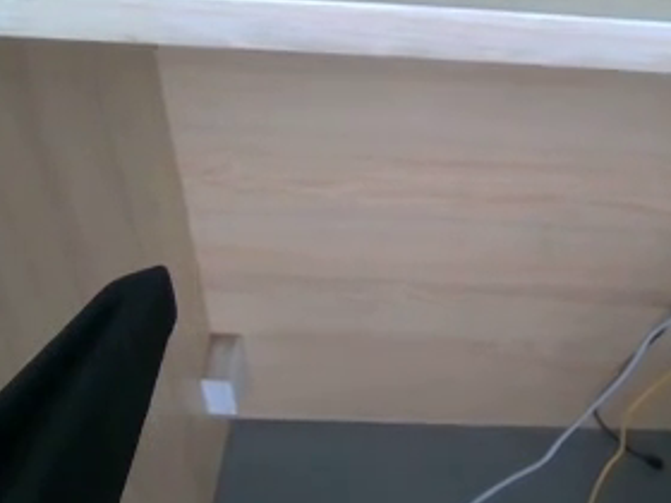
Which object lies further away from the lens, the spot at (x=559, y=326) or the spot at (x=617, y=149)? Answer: The spot at (x=559, y=326).
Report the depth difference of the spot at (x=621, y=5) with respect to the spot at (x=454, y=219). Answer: -700mm.
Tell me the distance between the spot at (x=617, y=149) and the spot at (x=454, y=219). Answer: 217mm.
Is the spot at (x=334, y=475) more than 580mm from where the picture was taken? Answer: Yep.
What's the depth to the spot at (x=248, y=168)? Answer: 974mm.
